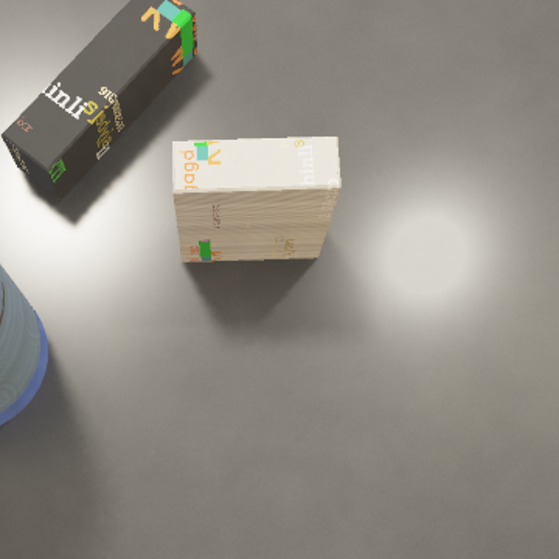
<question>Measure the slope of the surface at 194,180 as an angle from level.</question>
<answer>1°</answer>
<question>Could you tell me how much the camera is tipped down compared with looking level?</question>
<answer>73°</answer>
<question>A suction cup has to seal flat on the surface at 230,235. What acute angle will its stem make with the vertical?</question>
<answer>90°</answer>
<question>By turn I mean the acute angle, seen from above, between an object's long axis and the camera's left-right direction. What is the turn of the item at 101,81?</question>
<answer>52°</answer>
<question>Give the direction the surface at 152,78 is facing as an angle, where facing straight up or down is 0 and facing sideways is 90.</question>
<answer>90°</answer>
